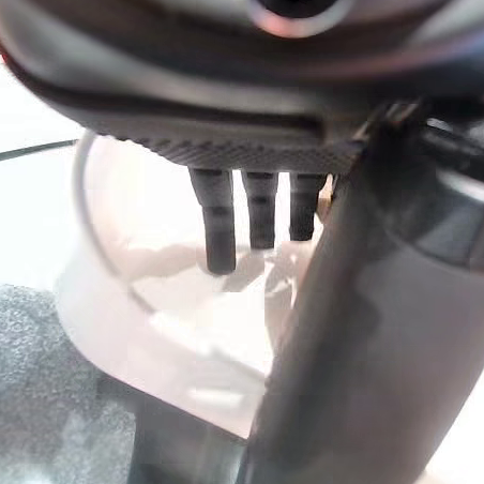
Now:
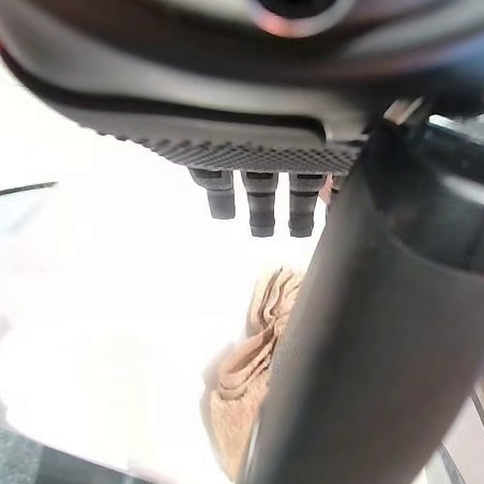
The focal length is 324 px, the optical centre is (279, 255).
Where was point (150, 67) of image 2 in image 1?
on the gripper
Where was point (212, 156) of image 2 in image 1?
on the gripper
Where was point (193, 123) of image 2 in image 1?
on the gripper
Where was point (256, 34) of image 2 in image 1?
on the gripper
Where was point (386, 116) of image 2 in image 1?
on the gripper
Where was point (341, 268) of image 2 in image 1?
on the gripper
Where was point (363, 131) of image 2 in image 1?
on the gripper
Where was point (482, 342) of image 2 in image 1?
on the gripper
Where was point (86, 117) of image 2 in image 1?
on the gripper
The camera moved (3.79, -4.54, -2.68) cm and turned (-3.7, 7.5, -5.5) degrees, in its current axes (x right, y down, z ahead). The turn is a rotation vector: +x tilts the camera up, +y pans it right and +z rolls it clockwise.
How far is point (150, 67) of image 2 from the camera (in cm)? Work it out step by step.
Match in image 1: it moves with the camera, so can't triangulate
Depth by eye ≈ 5.1 cm
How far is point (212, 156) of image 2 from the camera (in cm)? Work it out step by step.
Match in image 1: it moves with the camera, so can't triangulate
Depth by eye ≈ 7.7 cm
